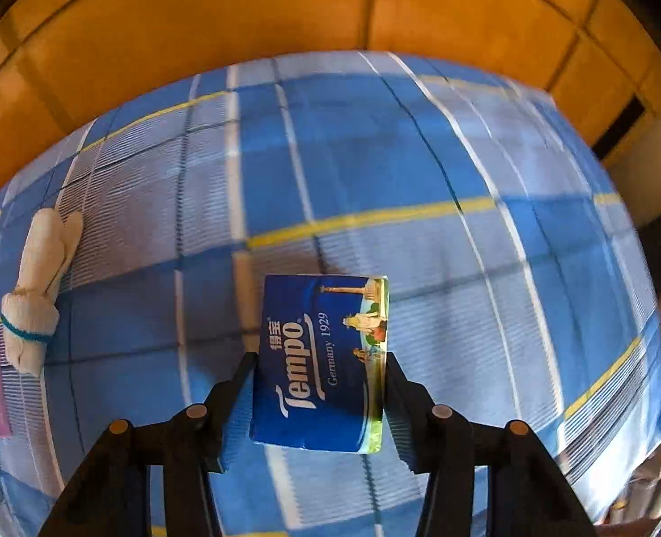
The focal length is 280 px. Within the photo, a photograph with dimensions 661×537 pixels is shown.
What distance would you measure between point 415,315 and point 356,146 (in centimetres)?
12.4

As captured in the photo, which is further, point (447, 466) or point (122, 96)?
point (122, 96)

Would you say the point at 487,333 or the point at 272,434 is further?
the point at 487,333

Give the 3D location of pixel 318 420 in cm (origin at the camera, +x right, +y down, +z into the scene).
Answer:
(-0.4, 5.4, 8.7)

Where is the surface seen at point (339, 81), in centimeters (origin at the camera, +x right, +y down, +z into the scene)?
(1.0, -18.1, 22.1)

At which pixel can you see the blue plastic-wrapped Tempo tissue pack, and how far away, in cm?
(324,362), 9.5 cm

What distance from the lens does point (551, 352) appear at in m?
0.137

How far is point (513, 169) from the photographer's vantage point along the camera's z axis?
194 mm

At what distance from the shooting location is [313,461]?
11.0 centimetres

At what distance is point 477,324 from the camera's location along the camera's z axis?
5.60 inches

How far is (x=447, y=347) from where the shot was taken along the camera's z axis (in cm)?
13.7

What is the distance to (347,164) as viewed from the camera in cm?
17.8

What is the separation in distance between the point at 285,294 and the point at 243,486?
10.3cm

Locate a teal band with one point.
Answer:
(27, 335)

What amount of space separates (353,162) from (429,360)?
0.135 metres

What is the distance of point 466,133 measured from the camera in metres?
0.205

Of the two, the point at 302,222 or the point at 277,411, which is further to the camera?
the point at 302,222

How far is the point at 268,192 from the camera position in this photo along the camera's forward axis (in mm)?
166
